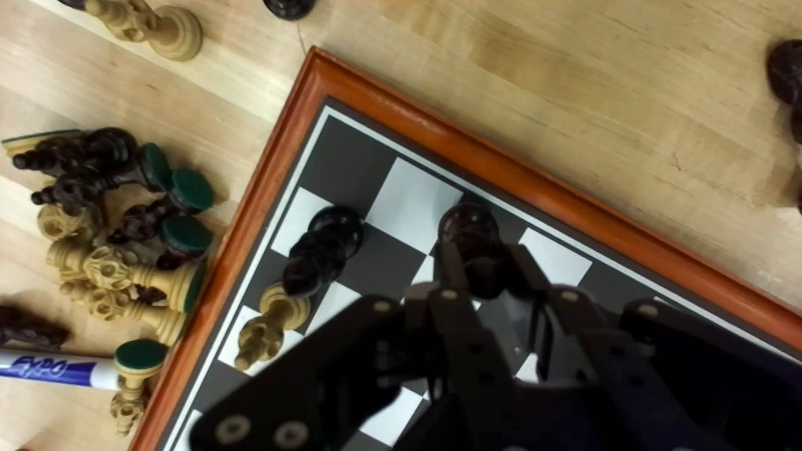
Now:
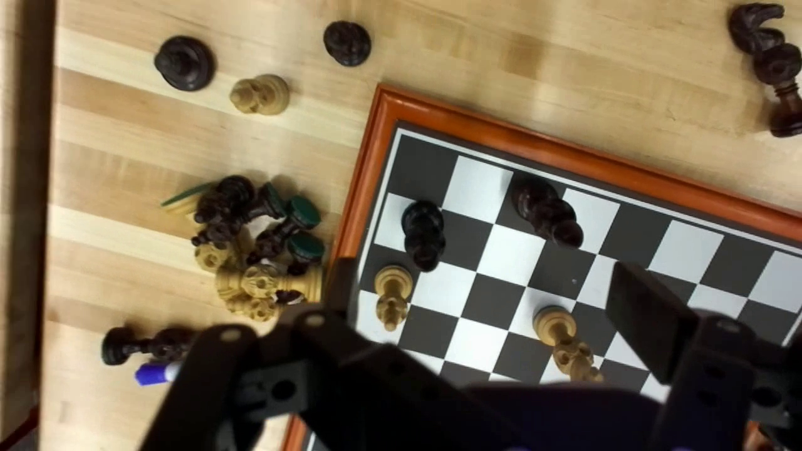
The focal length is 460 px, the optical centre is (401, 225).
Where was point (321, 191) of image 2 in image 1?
[221, 170]
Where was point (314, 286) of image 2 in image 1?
[179, 288]
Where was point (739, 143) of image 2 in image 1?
[755, 216]
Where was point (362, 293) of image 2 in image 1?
[244, 310]
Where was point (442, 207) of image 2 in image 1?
[365, 219]
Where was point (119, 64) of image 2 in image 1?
out of view
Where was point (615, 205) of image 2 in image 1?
[586, 263]
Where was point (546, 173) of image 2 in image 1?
[505, 203]
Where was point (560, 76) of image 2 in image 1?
[545, 85]
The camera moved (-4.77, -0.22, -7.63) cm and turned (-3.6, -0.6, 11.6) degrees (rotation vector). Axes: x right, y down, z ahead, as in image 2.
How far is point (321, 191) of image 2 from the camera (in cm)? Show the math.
In image 1: (221, 170)
Lens distortion: small
Corrected for the turn = (221, 170) rotated by (3.6, 0.6, -11.6) degrees = (215, 178)
Parallax in x = 215 − 321 = -106 px
Pixels from centre = 215 − 401 = -186 px
Depth = (focal length × move right − pixels from centre × move ahead) / parallax = (460 × (-4.77) − (-186) × (-7.63)) / (-106) = (-2194.2 − 1419.18) / (-106) = -3613.38 / (-106) = 34.1 cm
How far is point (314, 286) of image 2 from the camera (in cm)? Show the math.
In image 1: (179, 288)
Lens distortion: small
Corrected for the turn = (179, 288) rotated by (3.6, 0.6, -11.6) degrees = (201, 301)
Parallax in x = 201 − 314 = -113 px
Pixels from centre = 201 − 401 = -200 px
Depth = (focal length × move right − pixels from centre × move ahead) / parallax = (460 × (-4.77) − (-200) × (-7.63)) / (-113) = (-2194.2 − 1526) / (-113) = -3720.2 / (-113) = 32.9 cm
